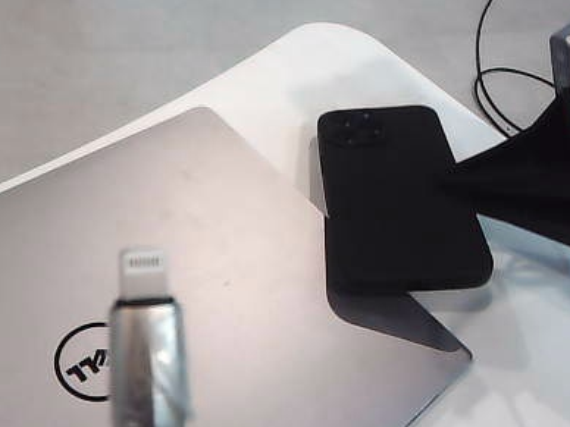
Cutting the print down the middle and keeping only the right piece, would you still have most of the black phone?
yes
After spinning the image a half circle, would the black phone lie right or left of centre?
left
